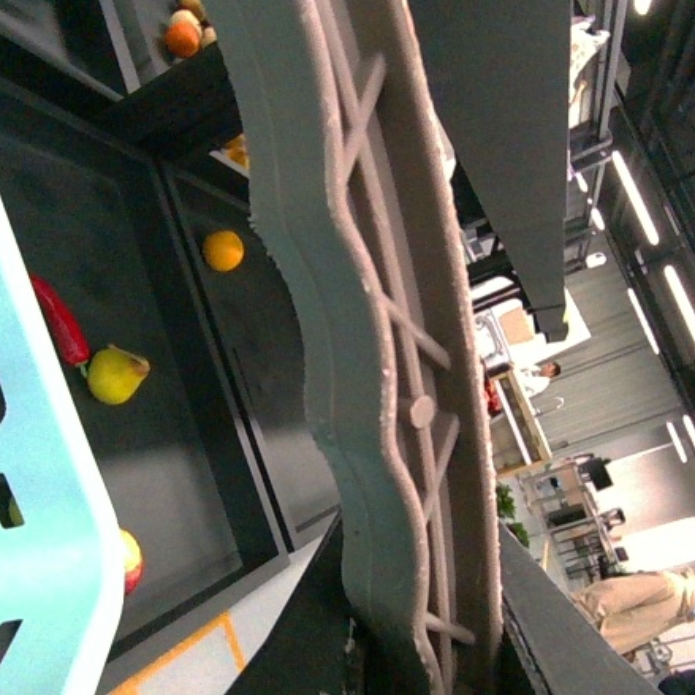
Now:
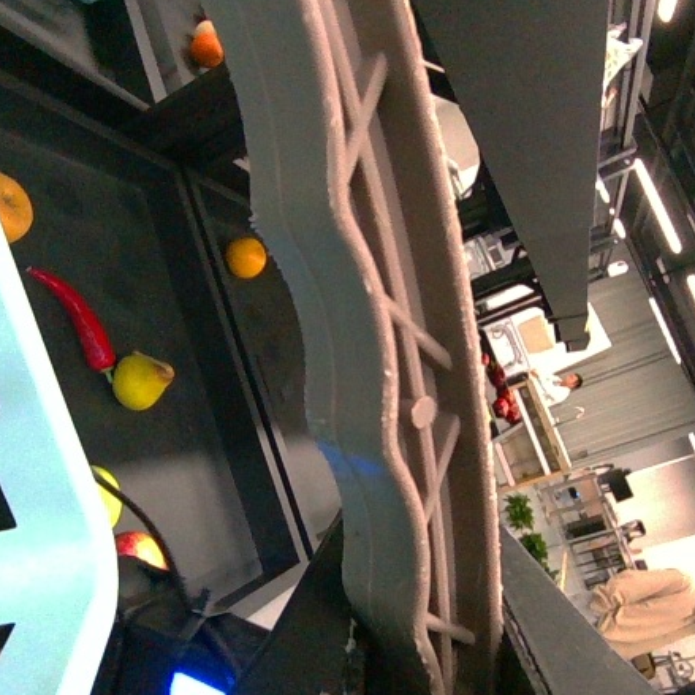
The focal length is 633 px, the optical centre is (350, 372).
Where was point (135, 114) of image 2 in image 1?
[108, 105]
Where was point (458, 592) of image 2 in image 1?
on the gripper
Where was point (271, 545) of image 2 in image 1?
[250, 537]
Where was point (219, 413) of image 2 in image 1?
[197, 407]
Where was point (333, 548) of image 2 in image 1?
on the gripper
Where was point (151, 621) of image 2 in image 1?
moved
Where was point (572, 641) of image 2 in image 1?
on the gripper
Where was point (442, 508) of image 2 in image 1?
on the gripper
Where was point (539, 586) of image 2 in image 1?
on the gripper
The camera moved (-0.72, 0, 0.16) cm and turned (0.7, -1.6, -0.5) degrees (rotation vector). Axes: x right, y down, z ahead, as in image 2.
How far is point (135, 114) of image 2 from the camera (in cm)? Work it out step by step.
Same point in image 1: (108, 105)
Lens distortion: small
Corrected for the turn = (108, 105) rotated by (-0.7, 1.6, 0.5) degrees = (131, 115)
Disparity in x = 131 - 135 = -4 px, too small to triangulate
Depth by eye ~ 100.7 cm
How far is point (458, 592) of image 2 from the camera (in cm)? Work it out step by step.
Same point in image 1: it moves with the camera, so can't triangulate
Depth by eye ~ 7.1 cm
